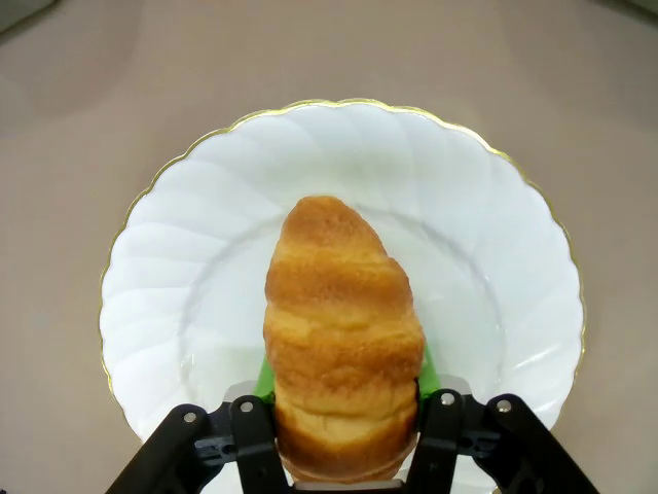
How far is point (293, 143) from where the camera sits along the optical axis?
0.421 ft

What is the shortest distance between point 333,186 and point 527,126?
8.7cm

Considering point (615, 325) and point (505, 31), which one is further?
point (615, 325)

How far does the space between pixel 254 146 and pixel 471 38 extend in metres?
0.100

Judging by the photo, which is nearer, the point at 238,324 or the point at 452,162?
the point at 452,162

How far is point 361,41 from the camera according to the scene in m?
0.131

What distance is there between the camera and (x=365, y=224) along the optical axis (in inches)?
4.74

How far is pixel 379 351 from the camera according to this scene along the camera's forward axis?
10.8 cm

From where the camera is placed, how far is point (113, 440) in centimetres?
18.0

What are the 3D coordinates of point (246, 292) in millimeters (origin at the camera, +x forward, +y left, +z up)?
(148, 34, -15)

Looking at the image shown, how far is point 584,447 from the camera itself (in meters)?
0.170

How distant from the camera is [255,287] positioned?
0.147 meters

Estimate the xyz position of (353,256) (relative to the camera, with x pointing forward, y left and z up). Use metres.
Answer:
(0.113, -0.007, -0.001)

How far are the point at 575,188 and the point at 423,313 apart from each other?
0.294 feet

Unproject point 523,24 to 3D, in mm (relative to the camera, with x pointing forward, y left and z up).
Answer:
(124, -85, 101)

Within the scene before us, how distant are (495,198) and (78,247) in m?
0.188

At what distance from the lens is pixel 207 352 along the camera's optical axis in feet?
0.506

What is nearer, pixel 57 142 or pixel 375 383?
pixel 375 383

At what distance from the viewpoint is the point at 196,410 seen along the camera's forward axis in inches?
4.19

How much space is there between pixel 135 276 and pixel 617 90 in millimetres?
238

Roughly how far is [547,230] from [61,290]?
23.1 centimetres
